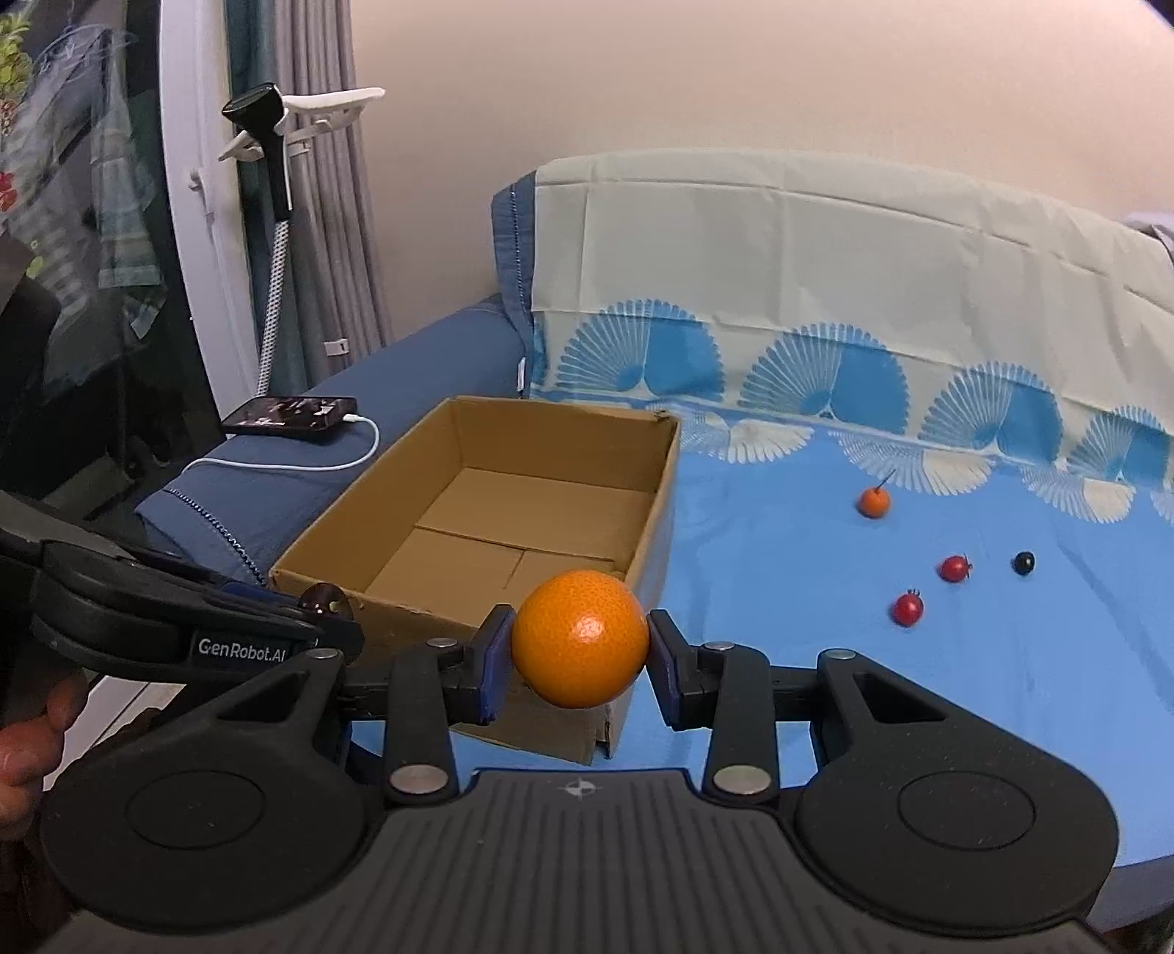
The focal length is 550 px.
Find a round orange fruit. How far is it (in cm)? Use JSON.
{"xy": [580, 630], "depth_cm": 12.1}
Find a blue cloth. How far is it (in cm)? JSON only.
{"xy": [470, 352], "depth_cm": 78.4}
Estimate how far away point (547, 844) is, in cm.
4.7
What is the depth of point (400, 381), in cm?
66.8
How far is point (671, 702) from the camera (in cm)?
9.8
